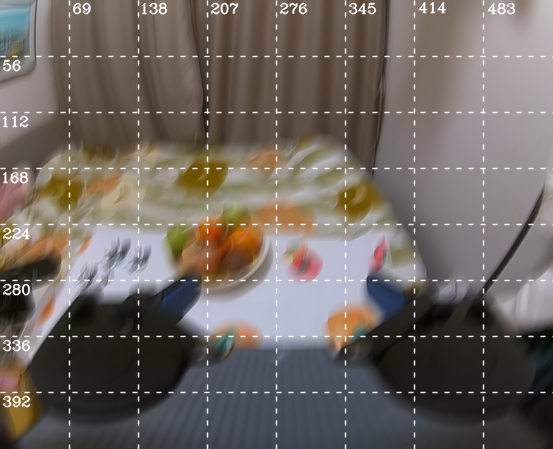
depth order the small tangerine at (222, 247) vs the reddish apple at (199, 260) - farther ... the small tangerine
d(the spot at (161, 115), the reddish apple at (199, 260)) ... 1236 millimetres
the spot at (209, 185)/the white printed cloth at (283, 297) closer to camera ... the white printed cloth at (283, 297)
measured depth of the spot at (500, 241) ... 545 millimetres
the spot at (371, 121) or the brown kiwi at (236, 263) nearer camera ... the brown kiwi at (236, 263)
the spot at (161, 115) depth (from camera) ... 1315 millimetres
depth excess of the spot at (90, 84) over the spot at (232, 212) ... 656 millimetres
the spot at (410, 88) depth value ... 1012 millimetres
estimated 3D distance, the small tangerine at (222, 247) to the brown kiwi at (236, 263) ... 58 millimetres
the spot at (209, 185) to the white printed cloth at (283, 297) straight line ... 767 millimetres
